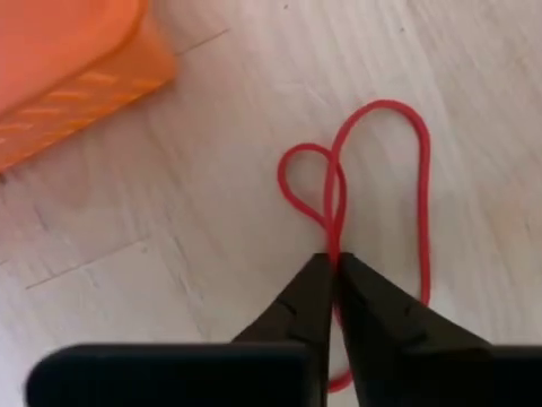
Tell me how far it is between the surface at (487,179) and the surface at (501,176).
0.3 cm
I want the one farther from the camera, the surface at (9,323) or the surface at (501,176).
the surface at (9,323)
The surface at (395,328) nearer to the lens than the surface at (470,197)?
yes
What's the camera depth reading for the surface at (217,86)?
8.6 cm
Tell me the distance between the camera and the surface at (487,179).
8.4 cm
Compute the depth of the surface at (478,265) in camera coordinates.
8.8 cm
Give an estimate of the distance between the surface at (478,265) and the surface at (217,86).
7.8 cm
